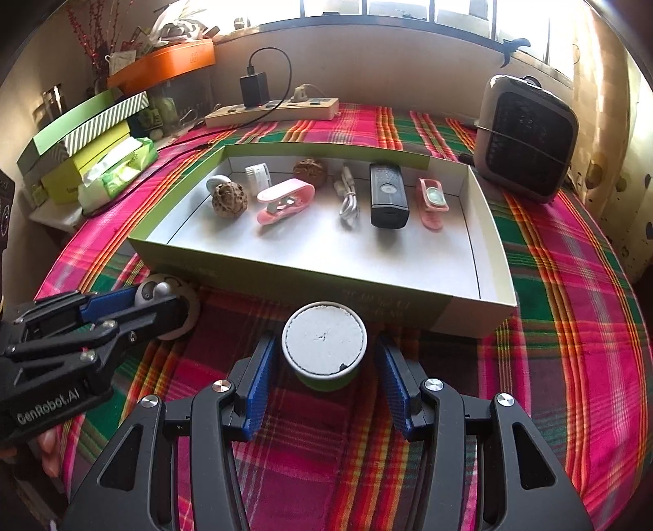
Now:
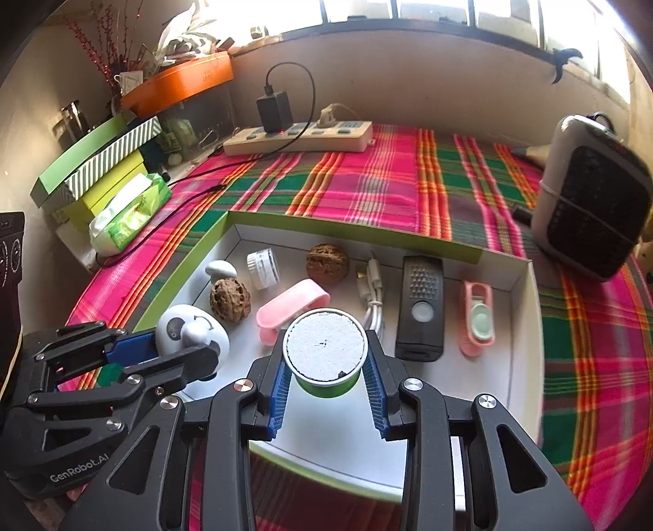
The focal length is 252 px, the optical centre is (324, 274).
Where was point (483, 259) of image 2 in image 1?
[432, 164]
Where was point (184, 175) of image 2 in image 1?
[167, 144]
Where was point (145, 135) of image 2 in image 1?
[134, 107]
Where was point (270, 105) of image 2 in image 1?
[252, 82]
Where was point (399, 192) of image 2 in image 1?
[362, 141]
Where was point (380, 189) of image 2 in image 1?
[347, 140]
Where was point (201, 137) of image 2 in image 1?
[181, 115]
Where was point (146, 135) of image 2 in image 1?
[135, 107]
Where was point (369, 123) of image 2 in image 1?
[336, 99]
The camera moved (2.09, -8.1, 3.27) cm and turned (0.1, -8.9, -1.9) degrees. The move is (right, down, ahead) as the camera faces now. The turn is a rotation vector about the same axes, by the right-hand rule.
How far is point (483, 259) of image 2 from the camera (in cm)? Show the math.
Match in image 1: (432, 164)
Lens distortion: too large to triangulate
Estimated depth ≈ 14.2 cm
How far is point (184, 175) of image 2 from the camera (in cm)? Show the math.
Match in image 1: (167, 144)
Lens distortion: too large to triangulate
Estimated depth ≈ 38.9 cm
